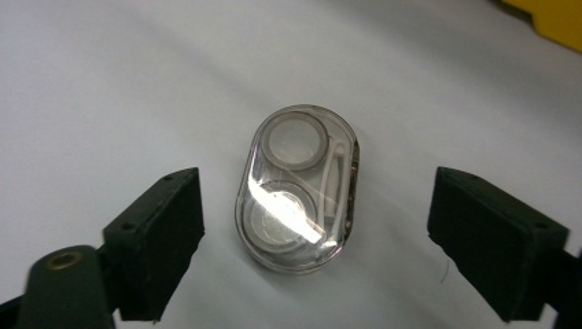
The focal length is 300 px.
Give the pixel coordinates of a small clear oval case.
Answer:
[297, 188]

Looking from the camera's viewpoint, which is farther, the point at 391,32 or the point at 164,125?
the point at 391,32

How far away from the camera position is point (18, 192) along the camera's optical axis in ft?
0.41

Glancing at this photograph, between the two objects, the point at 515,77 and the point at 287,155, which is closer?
the point at 287,155

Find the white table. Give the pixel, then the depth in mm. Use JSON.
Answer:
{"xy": [103, 82], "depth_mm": 147}

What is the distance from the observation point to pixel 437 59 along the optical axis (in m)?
0.15

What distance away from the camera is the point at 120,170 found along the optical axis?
12.7 centimetres

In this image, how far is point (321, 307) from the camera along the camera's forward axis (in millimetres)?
104

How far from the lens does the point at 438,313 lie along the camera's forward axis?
10.3 centimetres

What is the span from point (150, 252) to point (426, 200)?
0.10 m

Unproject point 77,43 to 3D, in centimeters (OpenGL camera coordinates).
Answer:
(-11.4, 6.5, -15.8)

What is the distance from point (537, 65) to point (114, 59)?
0.701 ft

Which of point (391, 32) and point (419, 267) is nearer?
point (419, 267)

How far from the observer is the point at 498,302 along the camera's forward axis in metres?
0.07

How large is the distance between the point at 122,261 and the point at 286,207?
0.06 m

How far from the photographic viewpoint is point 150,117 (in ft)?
0.45

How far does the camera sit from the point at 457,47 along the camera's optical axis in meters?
0.15

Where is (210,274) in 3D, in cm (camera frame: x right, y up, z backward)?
(-2.9, -4.1, -10.9)
